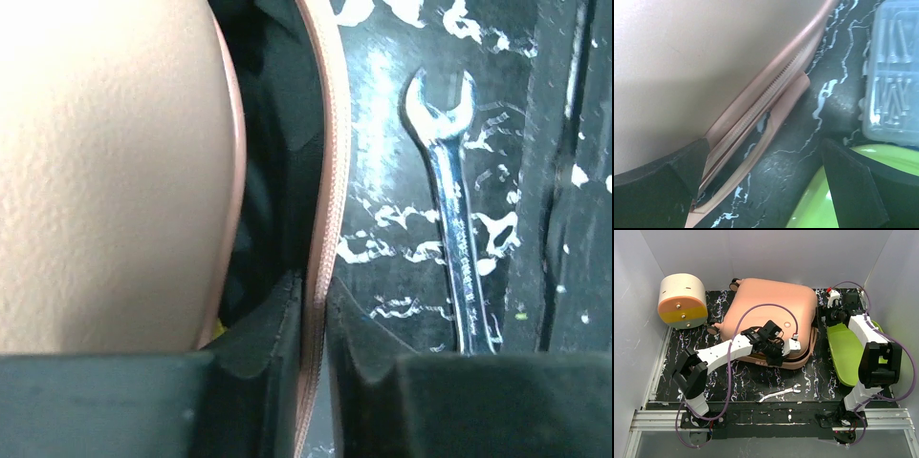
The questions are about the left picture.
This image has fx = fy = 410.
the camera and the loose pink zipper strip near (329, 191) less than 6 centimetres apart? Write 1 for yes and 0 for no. 0
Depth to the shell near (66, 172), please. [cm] 10.3 centimetres
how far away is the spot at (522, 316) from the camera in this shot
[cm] 26.9 centimetres
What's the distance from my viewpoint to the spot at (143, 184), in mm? 116 millimetres
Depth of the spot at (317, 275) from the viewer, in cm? 11.8 centimetres
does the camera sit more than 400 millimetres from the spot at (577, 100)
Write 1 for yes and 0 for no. 0
